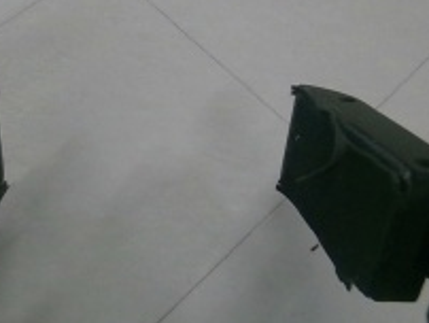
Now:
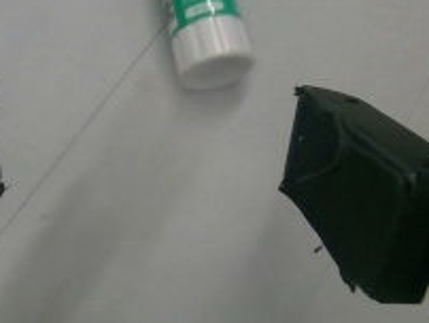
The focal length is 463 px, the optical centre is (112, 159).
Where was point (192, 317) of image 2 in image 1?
out of view
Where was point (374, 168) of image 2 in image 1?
on the gripper
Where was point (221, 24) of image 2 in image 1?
out of view
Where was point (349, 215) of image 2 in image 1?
on the gripper
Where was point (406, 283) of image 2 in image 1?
on the gripper
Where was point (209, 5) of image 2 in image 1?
out of view
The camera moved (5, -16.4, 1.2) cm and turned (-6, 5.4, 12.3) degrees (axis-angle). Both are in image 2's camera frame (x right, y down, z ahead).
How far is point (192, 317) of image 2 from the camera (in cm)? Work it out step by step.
Match in image 1: out of view, so can't triangulate
Depth ≈ 14.3 cm
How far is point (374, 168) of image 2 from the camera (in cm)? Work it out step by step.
Match in image 1: it moves with the camera, so can't triangulate
Depth ≈ 8.0 cm
